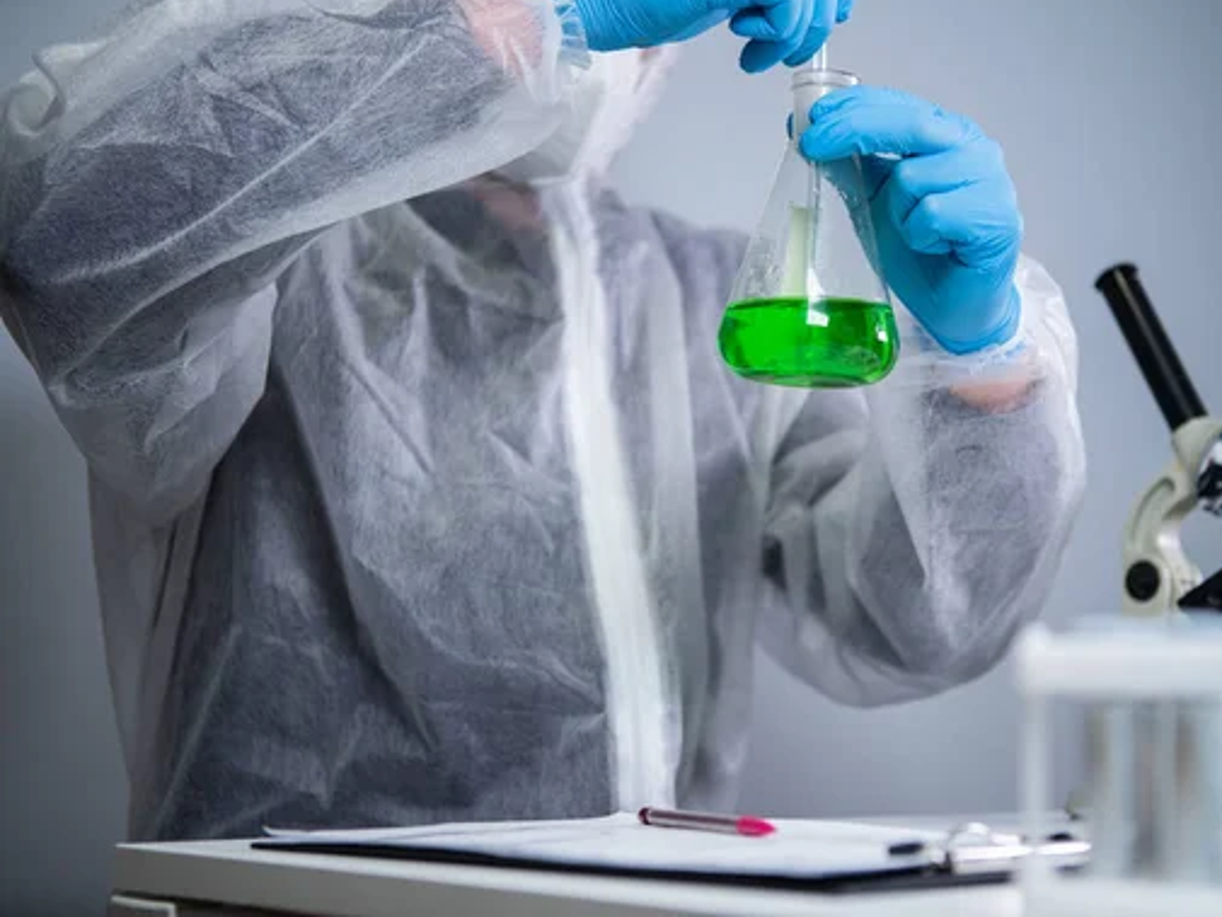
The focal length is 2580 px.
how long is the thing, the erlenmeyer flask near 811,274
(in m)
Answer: Maybe 0.145 m.
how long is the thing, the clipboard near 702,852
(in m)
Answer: Maybe 0.321 m.
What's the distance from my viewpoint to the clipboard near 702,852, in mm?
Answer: Roughly 990 mm from the viewpoint.
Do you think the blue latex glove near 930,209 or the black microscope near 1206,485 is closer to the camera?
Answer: That's the blue latex glove.
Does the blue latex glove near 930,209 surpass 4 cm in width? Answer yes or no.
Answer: yes
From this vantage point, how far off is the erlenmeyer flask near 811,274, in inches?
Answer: That's 45.6 in.
